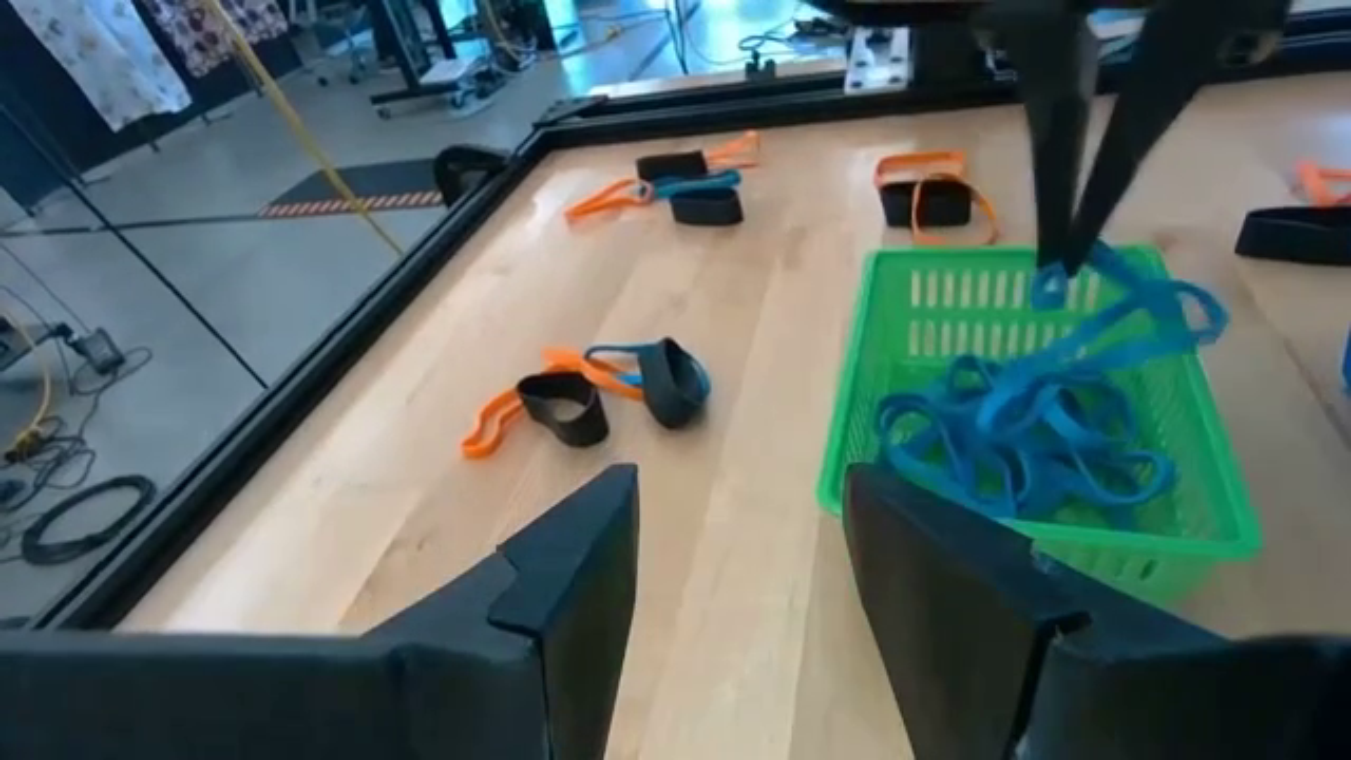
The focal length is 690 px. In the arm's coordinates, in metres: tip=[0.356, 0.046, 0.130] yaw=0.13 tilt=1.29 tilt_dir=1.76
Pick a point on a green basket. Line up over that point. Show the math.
Green basket: at (940, 309)
Spot straight below the gripper: below the image
Offset right in the image ≈ 0.088 m
Offset up in the image ≈ 0.190 m
Image right, in the arm's axes = (cos(yaw), sin(yaw)) = (cos(0.13), sin(0.13)) = (0.992, 0.130)
Image up, in the arm's axes = (-sin(yaw), cos(yaw)) = (-0.130, 0.992)
Move = offset right × image right + offset up × image up = 0.088 × (0.992, 0.130) + 0.190 × (-0.130, 0.992) = (0.063, 0.200) m
Target = tip + move = (0.356, 0.046) + (0.063, 0.200) = (0.419, 0.246) m
Distance to move = √(0.063² + 0.200²) = 0.210 m
Lined up before the move (within 0.02 m)? 0.210 ≥ 0.02, so no
